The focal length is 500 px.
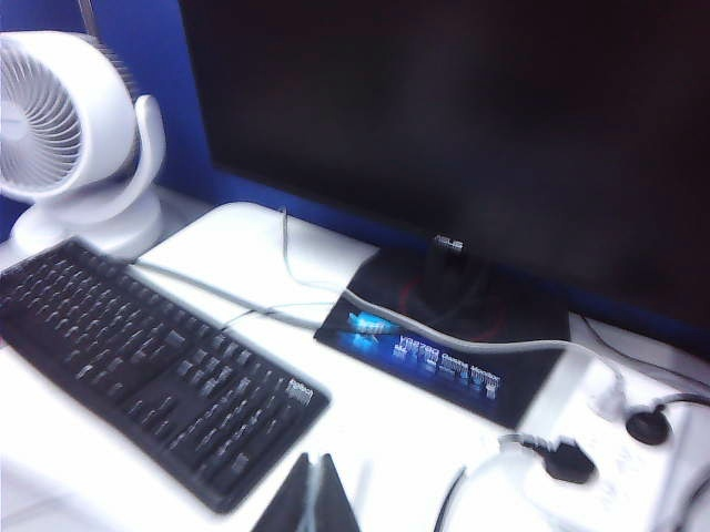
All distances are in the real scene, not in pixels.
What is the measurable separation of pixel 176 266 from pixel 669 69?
586 mm

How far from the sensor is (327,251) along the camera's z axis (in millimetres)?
726

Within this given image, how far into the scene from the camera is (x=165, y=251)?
0.709 m

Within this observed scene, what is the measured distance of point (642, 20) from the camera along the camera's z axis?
1.069 ft

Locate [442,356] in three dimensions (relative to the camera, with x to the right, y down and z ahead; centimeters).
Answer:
(9.0, 10.3, 56.5)

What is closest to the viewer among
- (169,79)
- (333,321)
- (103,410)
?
(103,410)

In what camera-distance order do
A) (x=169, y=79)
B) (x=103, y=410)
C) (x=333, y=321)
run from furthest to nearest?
(x=169, y=79)
(x=333, y=321)
(x=103, y=410)

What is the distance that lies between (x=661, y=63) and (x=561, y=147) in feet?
0.278

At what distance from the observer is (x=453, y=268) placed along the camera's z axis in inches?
22.61

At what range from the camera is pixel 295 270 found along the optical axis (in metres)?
0.686

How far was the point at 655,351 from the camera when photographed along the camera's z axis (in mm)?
592

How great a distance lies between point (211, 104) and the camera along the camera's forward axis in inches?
21.60

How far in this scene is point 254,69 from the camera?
493mm

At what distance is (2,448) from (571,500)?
0.500m

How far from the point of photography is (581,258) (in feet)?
1.440

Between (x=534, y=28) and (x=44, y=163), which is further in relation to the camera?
(x=44, y=163)

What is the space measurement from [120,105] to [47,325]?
0.945ft

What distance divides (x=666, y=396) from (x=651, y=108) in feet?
0.995

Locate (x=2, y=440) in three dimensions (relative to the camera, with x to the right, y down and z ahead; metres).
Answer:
(-0.331, 0.163, 0.465)

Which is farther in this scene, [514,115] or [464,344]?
[464,344]

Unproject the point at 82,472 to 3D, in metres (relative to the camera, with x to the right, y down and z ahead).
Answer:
(-0.244, 0.183, 0.443)

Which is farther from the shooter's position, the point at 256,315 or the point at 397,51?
the point at 256,315

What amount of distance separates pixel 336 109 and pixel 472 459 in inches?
13.80
